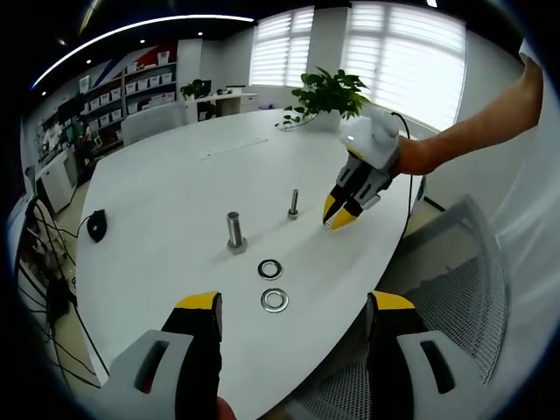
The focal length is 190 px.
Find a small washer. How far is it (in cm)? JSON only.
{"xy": [275, 262], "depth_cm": 27.5}
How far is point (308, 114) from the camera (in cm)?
84.5
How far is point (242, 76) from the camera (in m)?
3.304
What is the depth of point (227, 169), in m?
0.488
